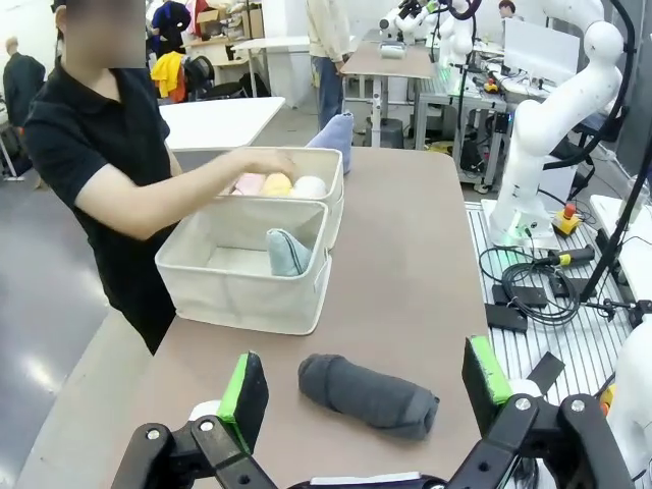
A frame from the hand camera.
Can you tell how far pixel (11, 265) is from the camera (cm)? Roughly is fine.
Around 217 cm
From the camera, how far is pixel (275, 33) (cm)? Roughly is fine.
Around 355 cm
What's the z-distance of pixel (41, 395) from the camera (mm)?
Around 1387 mm
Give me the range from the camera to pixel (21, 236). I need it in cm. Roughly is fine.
Around 245 cm
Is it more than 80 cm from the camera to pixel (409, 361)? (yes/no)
No
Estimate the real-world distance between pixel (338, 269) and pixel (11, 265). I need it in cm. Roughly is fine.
Around 286 cm
